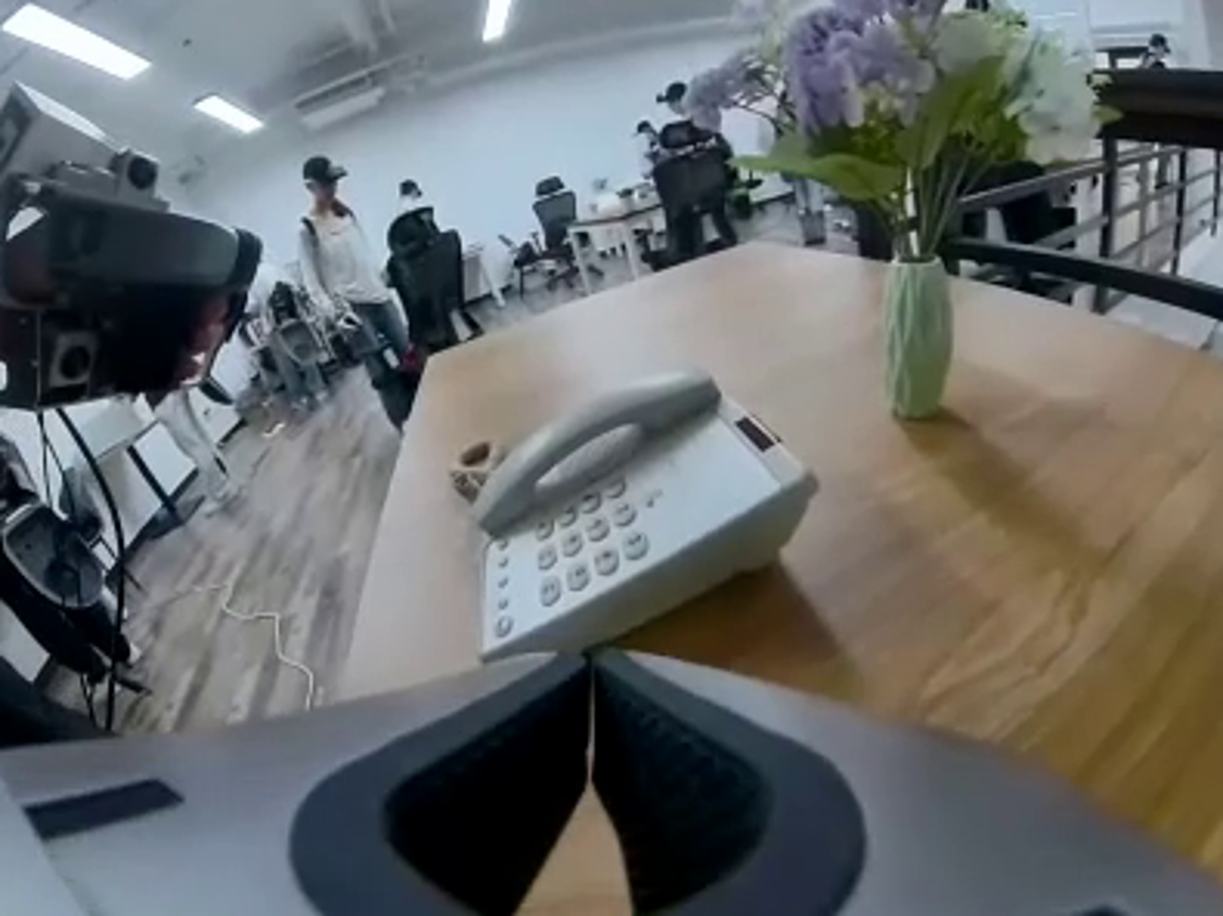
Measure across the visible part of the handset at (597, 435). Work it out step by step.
Real size: about 19.0 cm
Edges: (474, 511), (701, 371)
Size in the image = sqrt((701 - 474)^2 + (511 - 371)^2) = 267 px
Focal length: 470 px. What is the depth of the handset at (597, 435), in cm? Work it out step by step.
Distance = focal length * real size / size in the image = 470 * 19.0 / 267 = 33.4 cm
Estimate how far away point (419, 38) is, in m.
3.864
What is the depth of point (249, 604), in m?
1.665
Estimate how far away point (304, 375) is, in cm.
435.9
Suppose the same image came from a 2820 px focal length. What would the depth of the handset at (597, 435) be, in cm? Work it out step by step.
Distance = focal length * real size / size in the image = 2820 * 19.0 / 267 = 200.7 cm
